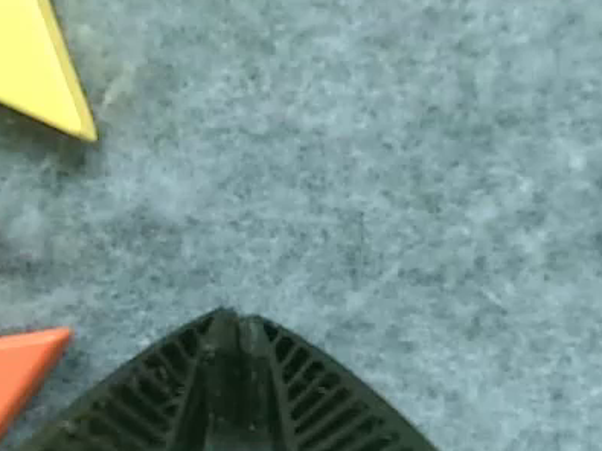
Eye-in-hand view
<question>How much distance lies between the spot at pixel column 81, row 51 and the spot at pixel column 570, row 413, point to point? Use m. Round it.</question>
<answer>Straight line: 0.11 meters.</answer>
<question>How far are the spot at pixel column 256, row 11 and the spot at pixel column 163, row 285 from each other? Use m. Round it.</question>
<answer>Straight line: 0.05 meters.</answer>
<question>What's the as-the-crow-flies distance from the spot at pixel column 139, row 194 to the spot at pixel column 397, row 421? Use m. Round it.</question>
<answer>Somewhere around 0.06 meters.</answer>
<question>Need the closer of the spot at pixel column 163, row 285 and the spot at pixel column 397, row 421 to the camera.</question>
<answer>The spot at pixel column 397, row 421 is closest.</answer>
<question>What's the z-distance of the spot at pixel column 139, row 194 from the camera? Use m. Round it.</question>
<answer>0.12 meters, roughly.</answer>
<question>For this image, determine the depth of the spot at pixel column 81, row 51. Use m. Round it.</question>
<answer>The spot at pixel column 81, row 51 sits about 0.12 meters away.</answer>
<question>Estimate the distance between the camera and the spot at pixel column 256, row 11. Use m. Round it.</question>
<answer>Looks like 0.12 meters.</answer>
